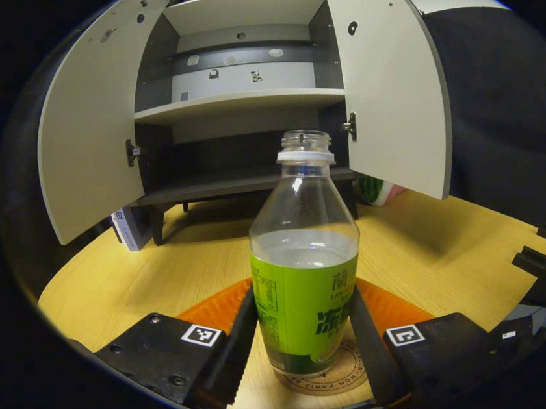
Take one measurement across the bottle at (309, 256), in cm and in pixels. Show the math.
Physical span: about 5.4 cm
Endpoints: (250, 255), (358, 257)
Span in pixels = sqrt((358 - 250)^2 + (257 - 255)^2) = 108 px
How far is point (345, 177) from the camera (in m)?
0.390
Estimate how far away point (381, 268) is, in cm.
28.1
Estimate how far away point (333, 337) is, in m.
0.099
